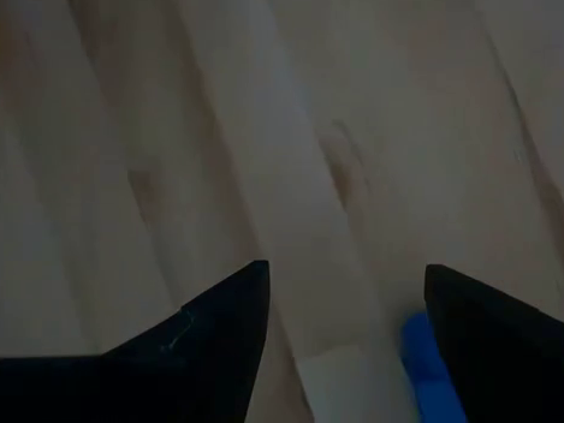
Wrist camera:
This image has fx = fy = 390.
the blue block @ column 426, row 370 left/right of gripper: Right.
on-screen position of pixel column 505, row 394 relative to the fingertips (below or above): Below.
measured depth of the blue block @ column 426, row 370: 14 cm.
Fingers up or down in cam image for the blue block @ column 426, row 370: Down.
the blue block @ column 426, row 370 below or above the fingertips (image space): Below.
